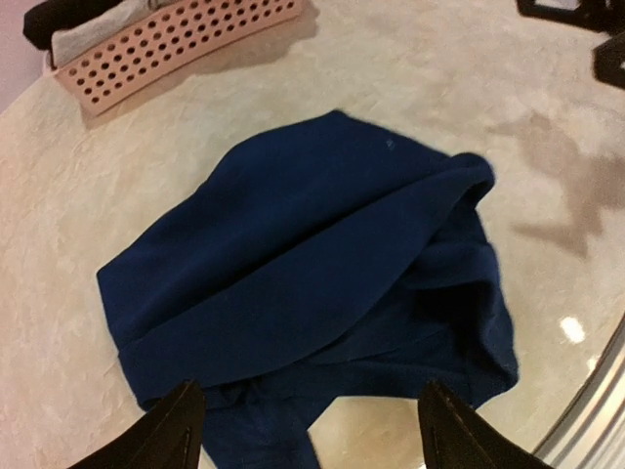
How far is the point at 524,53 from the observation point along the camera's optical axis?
0.315 metres

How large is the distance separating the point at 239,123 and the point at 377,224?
0.609 ft

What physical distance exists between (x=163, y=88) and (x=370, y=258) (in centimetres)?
29.1

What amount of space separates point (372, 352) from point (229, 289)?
0.332 feet

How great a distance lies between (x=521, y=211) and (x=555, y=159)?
0.269 ft

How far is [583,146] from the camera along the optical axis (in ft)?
0.872

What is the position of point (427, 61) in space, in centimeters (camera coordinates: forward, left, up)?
(30.6, -12.4, 17.8)

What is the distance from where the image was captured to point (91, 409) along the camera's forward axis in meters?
0.202

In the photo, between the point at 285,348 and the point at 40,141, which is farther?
the point at 40,141

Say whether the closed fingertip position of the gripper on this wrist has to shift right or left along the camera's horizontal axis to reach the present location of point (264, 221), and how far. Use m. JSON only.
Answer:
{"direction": "left", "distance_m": 0.024}

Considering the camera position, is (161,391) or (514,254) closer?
(161,391)

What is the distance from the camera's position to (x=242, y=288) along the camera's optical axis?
0.163m

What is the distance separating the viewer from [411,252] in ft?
0.504

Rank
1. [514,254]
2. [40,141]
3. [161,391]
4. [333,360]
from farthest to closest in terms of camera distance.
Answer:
1. [40,141]
2. [514,254]
3. [333,360]
4. [161,391]

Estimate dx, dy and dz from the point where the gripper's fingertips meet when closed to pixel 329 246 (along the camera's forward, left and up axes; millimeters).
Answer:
(66, -9, 45)

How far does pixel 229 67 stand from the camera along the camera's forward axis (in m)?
0.312

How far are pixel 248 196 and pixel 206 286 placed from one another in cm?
5.5

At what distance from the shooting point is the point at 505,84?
0.967 ft

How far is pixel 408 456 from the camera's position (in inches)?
7.32

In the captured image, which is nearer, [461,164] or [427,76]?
[461,164]

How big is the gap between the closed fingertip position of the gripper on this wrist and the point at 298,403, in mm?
125

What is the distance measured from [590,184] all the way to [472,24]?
24.1cm

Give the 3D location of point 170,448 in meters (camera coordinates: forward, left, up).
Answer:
(0.070, 0.038, -0.059)

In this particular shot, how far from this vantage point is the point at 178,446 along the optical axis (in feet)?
0.247

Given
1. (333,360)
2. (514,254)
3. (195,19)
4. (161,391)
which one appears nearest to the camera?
(161,391)

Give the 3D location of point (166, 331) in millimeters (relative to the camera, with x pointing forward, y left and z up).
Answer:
(165, 79, -56)

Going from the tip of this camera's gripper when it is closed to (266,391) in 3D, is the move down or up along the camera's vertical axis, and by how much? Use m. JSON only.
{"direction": "down", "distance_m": 0.051}
